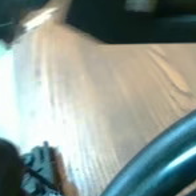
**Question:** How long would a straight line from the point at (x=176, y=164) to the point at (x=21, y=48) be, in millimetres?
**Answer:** My estimate is 869 millimetres.

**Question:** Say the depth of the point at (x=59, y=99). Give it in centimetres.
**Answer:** The depth is 70.5 centimetres.

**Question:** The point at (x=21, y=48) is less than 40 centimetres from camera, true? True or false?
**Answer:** false

